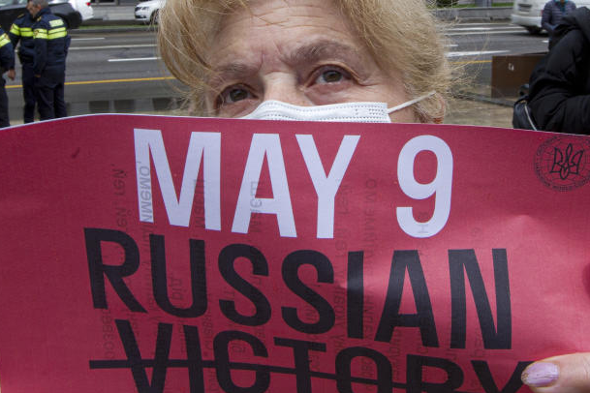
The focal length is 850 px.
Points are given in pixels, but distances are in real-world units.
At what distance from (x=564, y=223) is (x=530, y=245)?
0.17ft

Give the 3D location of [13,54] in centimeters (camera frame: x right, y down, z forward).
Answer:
(-347, -175, 1087)

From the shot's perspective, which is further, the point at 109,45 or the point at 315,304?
the point at 109,45

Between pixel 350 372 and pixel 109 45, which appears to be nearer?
pixel 350 372

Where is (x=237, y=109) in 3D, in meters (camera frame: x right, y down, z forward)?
(-0.11, -0.16, 1.62)

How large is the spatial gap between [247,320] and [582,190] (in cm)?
46

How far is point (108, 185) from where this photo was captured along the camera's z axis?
1136mm

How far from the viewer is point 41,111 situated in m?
11.6

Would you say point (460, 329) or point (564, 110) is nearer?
point (460, 329)

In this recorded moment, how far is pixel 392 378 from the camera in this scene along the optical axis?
3.61 ft

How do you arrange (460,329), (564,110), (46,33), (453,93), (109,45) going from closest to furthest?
(460,329) → (453,93) → (564,110) → (46,33) → (109,45)

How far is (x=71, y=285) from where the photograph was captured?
116 centimetres

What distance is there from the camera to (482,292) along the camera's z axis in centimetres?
106

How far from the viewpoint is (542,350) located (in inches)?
41.0

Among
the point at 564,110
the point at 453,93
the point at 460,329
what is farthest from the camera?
the point at 564,110

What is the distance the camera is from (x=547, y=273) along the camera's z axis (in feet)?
3.46

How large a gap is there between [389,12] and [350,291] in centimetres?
73

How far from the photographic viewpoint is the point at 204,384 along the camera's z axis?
1157 millimetres

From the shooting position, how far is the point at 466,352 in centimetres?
106

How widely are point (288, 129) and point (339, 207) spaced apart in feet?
0.40

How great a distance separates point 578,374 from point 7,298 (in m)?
0.75

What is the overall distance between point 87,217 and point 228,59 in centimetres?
57

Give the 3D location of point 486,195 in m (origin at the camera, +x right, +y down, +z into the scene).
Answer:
(0.25, 0.00, 1.08)
